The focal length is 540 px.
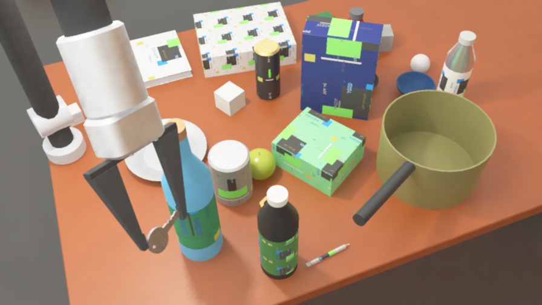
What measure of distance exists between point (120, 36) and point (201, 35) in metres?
0.775

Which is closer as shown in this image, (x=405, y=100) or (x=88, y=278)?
(x=88, y=278)

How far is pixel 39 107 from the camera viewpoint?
0.964 m

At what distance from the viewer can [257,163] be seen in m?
0.999

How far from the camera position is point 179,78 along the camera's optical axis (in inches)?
48.51

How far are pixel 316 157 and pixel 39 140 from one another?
137.6 centimetres

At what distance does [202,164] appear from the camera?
2.609 feet

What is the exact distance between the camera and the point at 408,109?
1.051 meters

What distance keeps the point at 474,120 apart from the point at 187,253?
1.921ft

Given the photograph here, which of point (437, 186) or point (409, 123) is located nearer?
point (437, 186)

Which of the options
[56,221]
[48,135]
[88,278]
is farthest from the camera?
[56,221]

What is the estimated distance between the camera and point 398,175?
88.4 centimetres

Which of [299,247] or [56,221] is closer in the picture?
[299,247]

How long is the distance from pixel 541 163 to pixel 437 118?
21.8 cm

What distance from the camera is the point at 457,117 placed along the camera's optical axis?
3.425ft

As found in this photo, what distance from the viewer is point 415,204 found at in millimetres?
985

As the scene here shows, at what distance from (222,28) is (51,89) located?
44.8 cm

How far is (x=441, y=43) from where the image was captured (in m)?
1.293

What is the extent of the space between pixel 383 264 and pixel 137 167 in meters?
0.499

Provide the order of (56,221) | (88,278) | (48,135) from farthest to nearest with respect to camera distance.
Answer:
(56,221) > (48,135) > (88,278)

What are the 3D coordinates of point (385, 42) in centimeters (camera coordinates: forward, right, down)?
(125.8, 26.9, -26.0)

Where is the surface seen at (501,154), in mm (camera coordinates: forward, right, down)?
(1066, 460, 3)

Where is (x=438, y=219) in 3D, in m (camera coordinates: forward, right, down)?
(0.971, 0.304, 0.121)
